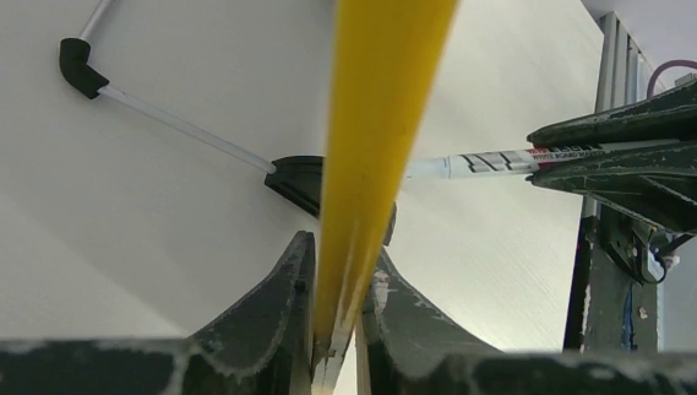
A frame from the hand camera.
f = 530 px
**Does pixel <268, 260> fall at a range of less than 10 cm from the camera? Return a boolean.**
False

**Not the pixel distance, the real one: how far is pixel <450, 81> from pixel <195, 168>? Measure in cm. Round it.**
23 cm

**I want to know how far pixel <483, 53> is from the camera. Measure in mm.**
444 mm

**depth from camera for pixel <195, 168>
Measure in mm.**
236 mm

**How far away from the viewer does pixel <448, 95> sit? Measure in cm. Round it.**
39 cm

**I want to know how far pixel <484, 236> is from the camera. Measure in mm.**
367 mm

